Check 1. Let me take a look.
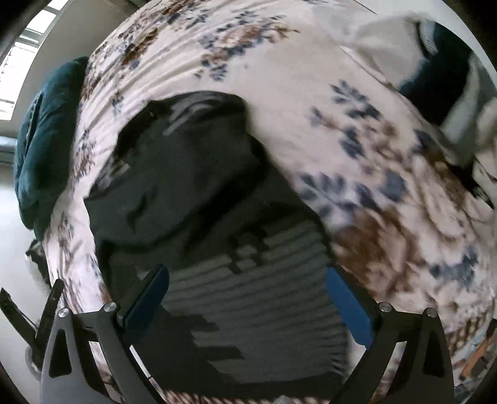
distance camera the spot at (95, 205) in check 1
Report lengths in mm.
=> 395 millimetres
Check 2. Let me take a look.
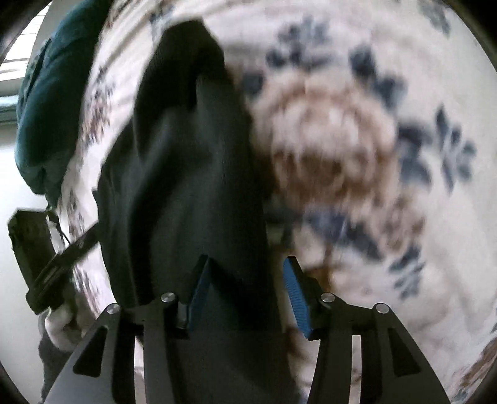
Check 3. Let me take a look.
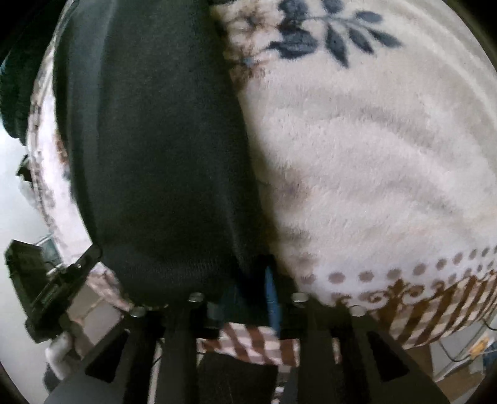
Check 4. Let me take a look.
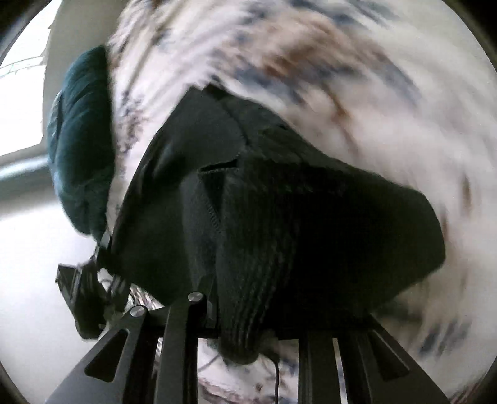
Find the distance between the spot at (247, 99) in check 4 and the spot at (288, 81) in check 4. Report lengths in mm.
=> 54 millimetres
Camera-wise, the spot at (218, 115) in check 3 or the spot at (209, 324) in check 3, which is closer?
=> The spot at (209, 324) in check 3
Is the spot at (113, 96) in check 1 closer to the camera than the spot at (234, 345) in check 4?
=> No
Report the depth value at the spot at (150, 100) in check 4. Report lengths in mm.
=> 327 millimetres
